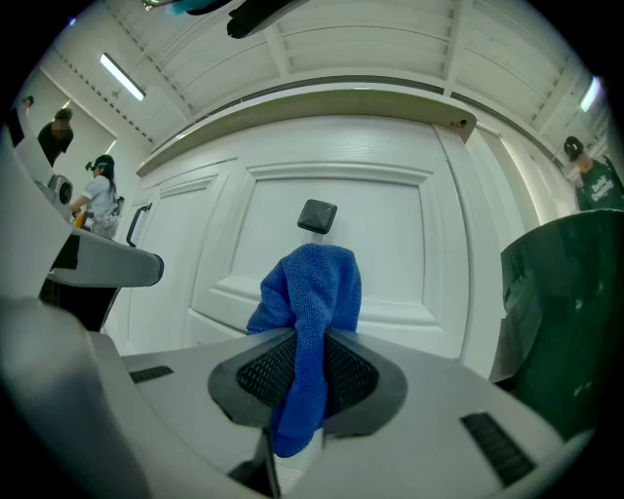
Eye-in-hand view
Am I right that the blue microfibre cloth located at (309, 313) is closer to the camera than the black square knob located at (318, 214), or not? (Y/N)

Y

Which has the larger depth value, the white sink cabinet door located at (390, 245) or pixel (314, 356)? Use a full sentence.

Between the white sink cabinet door located at (390, 245) and pixel (314, 356), the object deeper in the scene is the white sink cabinet door located at (390, 245).

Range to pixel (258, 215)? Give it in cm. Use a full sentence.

Pixel (258, 215) has a depth from the camera of 15.9 cm.

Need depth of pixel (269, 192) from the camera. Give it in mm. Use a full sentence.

The depth of pixel (269, 192) is 164 mm.

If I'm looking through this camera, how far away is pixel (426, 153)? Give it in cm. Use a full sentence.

In this image, the depth of pixel (426, 153) is roughly 13.5 cm.

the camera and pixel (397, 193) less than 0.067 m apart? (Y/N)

N

